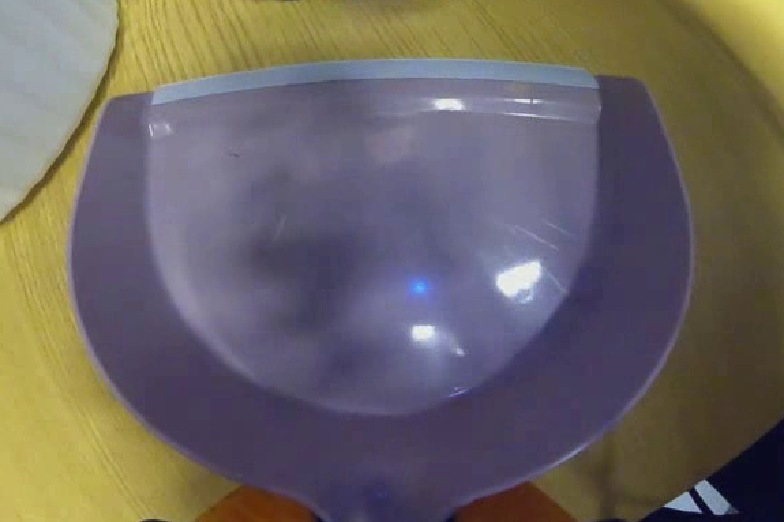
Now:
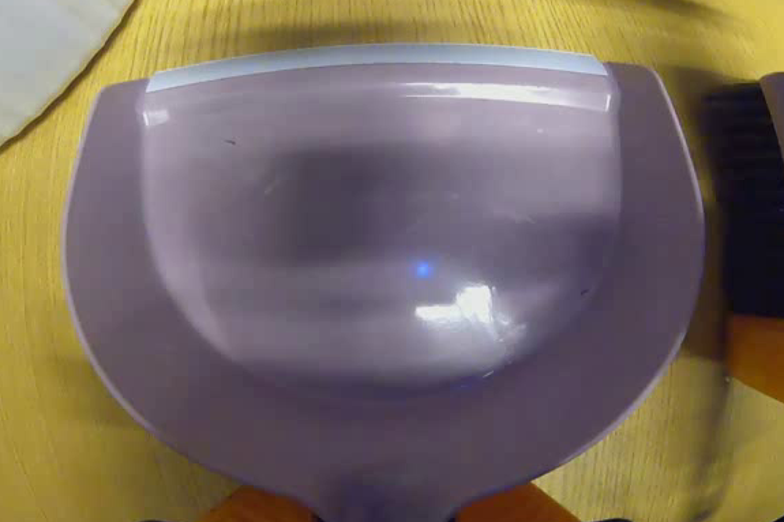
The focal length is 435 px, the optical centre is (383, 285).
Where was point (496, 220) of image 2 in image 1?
moved
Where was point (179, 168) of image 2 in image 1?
moved
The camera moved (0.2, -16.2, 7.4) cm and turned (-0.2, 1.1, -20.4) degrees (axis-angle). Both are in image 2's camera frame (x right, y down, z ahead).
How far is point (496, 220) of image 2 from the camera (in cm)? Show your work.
Match in image 1: it moved, so can't triangulate
Estimated depth ≈ 13.6 cm
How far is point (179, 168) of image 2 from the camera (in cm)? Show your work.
Match in image 1: it moved, so can't triangulate
Estimated depth ≈ 13.3 cm
